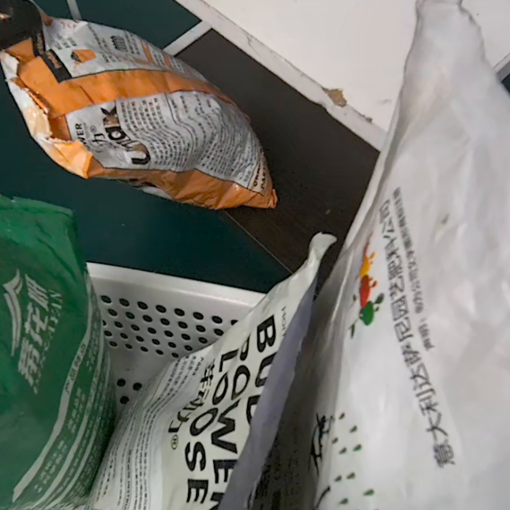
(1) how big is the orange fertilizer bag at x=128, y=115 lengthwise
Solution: ~161 millimetres.
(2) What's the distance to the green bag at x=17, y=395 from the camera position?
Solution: ~212 millimetres.
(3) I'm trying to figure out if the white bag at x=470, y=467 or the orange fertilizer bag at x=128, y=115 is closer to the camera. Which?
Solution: The white bag.
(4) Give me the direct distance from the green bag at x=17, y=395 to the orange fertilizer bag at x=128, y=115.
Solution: ~166 millimetres.
